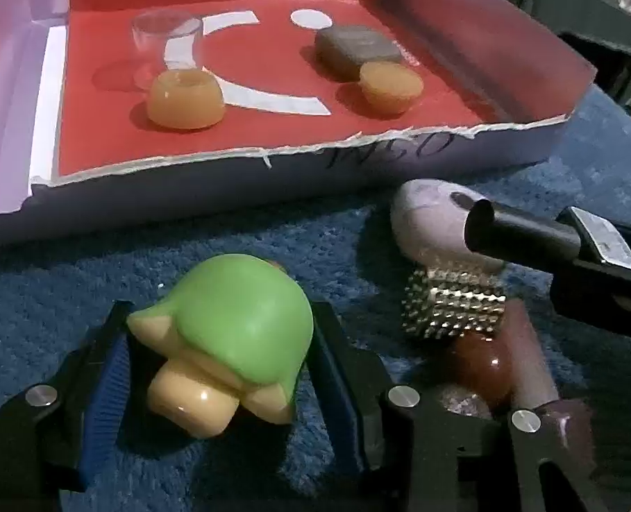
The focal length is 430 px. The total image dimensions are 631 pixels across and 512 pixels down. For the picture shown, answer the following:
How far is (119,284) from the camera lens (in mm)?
132

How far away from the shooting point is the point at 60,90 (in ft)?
0.606

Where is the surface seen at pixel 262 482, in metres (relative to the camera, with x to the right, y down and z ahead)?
(-0.012, 0.064, 0.108)

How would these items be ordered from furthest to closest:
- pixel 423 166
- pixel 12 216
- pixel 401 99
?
1. pixel 401 99
2. pixel 423 166
3. pixel 12 216

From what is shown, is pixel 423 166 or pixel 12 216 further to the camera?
pixel 423 166

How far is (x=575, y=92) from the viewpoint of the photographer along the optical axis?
212 millimetres

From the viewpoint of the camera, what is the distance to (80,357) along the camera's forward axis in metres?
0.087

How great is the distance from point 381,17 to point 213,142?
0.225 metres

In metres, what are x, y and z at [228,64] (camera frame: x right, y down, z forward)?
(-0.048, -0.113, 0.230)

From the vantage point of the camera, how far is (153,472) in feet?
0.332

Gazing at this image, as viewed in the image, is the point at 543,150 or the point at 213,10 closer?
the point at 543,150

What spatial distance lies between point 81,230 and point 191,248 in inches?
1.56

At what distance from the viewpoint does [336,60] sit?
241 mm

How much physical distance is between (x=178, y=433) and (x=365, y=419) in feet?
0.196

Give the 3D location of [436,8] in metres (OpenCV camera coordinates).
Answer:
(0.108, -0.191, 0.295)

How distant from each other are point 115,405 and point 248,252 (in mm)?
79

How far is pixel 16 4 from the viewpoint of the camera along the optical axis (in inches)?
7.47

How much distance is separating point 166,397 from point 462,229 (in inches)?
4.41

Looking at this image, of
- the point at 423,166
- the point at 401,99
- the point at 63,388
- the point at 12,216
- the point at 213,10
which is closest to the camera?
the point at 63,388

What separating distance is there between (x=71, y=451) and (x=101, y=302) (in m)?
0.072

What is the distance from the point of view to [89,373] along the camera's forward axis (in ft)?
0.263

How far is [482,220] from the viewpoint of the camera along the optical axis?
0.400ft

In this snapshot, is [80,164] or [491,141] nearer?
[80,164]
